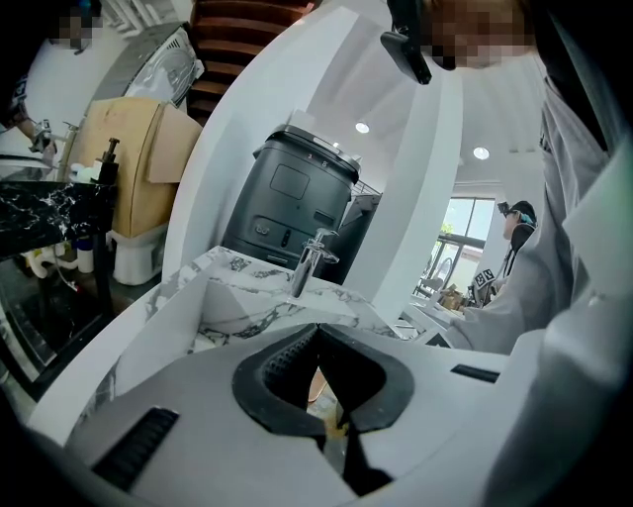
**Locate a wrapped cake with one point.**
I can't see the wrapped cake here.

**I want the depth gap: how far behind the point at [403, 218] is the dark grey appliance seen at [292, 199], in centimeters? No need to be exact.**
The dark grey appliance seen at [292, 199] is 13 centimetres farther back.

**Locate a chrome faucet with one point.**
[315, 260]

**which one closer to camera, the point at [448, 313] or the point at [298, 293]?**
The point at [298, 293].

**Tell me if the point at [331, 290] is nearer to the camera than 20 centimetres. (yes/no)**
no

